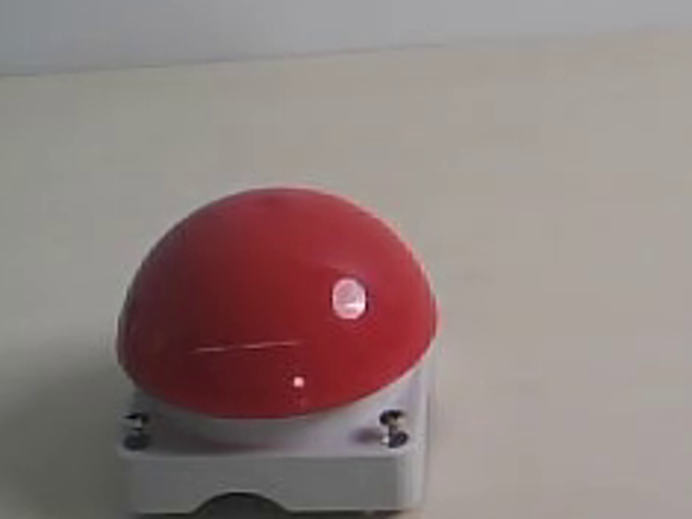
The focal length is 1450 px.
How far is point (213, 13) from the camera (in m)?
0.669
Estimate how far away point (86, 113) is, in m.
0.635
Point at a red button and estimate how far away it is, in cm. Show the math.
Position in the image: (284, 305)
Endpoints: (128, 303), (434, 303)
Size in the image = 434 - 128 = 306 px
Real size ~ 8.4 cm
Distance = focal length * real size / size in the image = 1450 * 8.4 / 306 = 39.8 cm
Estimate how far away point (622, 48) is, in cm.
66.5
